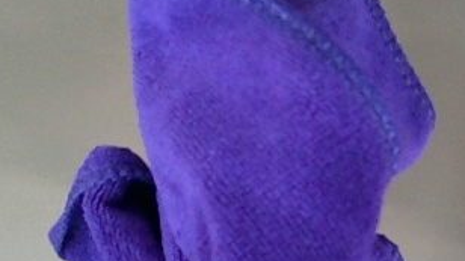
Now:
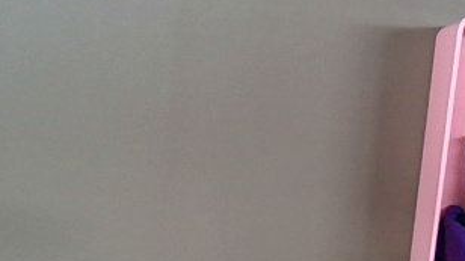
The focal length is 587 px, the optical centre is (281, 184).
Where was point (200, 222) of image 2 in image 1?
hidden
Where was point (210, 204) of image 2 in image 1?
hidden
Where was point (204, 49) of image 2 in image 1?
out of view
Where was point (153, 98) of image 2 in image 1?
out of view
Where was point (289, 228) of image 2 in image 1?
[394, 194]
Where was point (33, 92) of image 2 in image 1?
out of view
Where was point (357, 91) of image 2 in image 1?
out of view
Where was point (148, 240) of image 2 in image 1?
hidden
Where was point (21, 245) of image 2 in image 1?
out of view
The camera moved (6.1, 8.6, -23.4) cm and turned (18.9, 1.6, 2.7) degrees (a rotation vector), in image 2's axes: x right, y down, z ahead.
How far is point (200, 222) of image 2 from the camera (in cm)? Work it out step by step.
Match in image 1: hidden, so can't triangulate
Depth ≈ 60.8 cm
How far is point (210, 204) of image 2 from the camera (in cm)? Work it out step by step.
Match in image 1: hidden, so can't triangulate
Depth ≈ 60.4 cm
